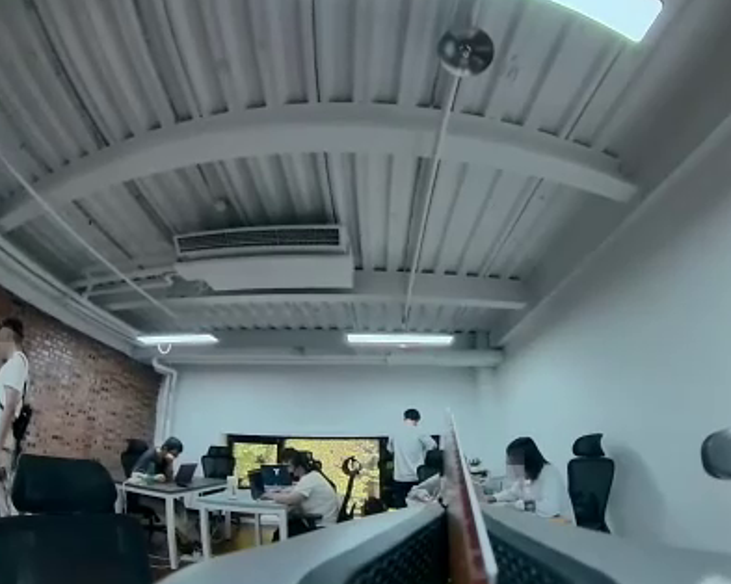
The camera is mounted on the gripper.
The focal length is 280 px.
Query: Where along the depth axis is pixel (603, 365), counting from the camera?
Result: 1.55 m.
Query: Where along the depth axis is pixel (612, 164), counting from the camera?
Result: 1.38 m.
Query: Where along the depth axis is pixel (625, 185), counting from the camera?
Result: 1.28 m.
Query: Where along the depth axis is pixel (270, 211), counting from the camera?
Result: 2.35 m.
